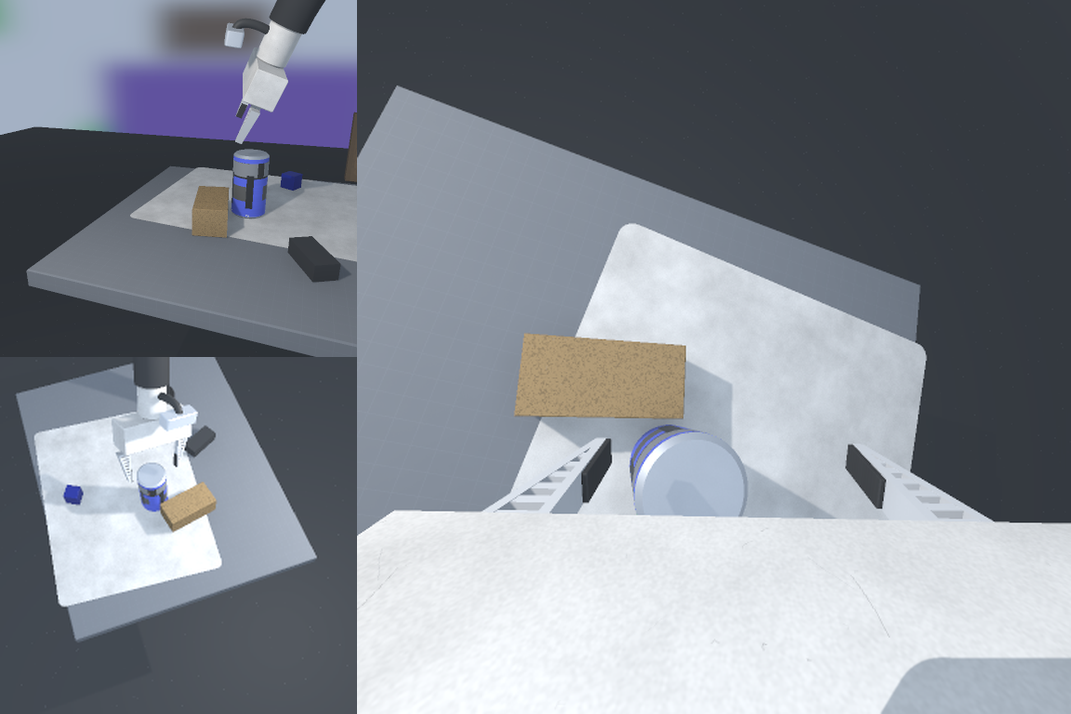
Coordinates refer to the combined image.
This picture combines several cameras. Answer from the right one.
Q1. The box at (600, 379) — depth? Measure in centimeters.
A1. 24.8

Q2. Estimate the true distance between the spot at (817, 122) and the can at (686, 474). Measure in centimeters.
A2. 179.5

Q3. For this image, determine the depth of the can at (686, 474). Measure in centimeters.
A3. 18.4

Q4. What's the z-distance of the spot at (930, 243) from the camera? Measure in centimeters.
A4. 156.3

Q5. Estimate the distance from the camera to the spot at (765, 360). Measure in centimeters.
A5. 34.2

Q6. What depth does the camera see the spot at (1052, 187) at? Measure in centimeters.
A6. 189.4

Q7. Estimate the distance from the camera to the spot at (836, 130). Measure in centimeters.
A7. 151.7

